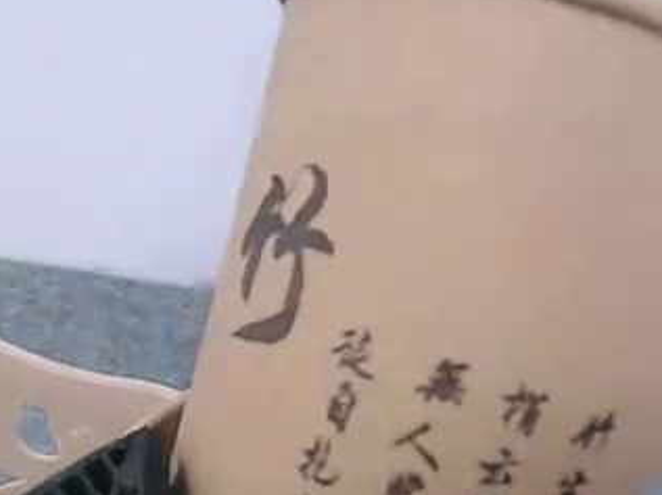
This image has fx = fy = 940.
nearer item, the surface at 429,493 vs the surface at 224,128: surface at 429,493
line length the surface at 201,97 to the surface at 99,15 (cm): 5
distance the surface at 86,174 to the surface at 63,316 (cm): 6
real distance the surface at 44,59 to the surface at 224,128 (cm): 8
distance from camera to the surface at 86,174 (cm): 41
